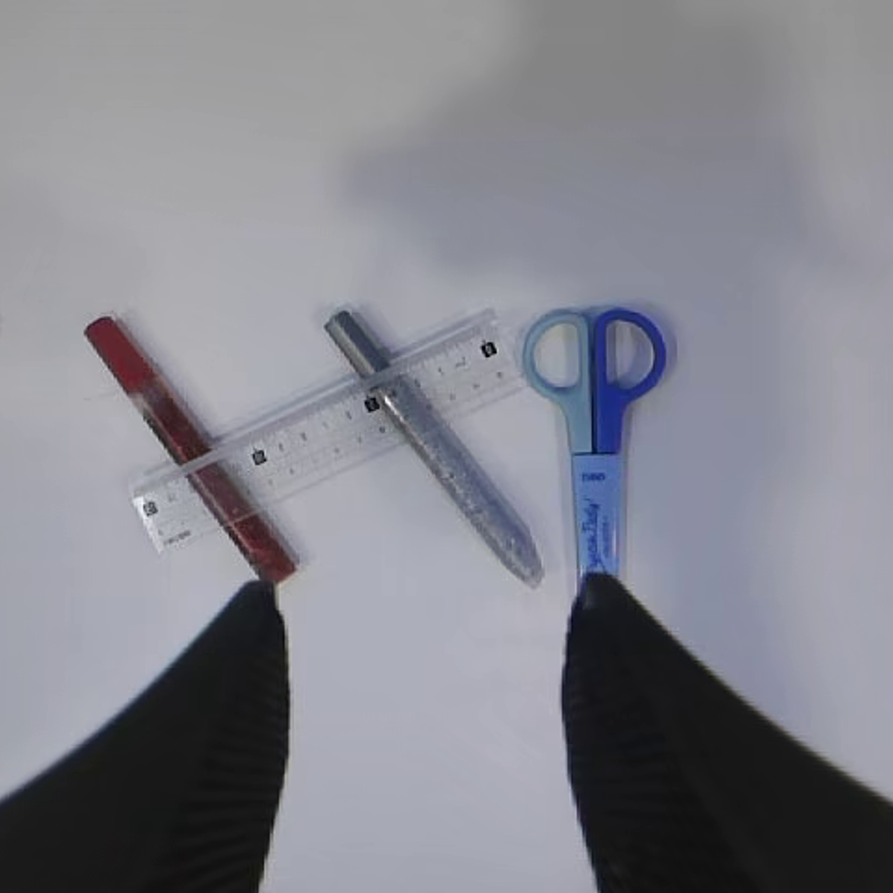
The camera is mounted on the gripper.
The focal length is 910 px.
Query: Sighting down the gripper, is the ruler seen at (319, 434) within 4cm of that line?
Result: No
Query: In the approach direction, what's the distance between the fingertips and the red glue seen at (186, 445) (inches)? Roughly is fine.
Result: Approx. 9in
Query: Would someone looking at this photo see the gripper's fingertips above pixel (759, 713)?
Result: Yes
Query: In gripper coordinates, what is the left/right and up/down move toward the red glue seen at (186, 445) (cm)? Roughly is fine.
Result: Left by 9cm; down by 9cm
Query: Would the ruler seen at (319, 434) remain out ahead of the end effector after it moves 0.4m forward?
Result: No
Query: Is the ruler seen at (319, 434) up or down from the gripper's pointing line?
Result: Down
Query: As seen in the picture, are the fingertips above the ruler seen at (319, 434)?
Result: No
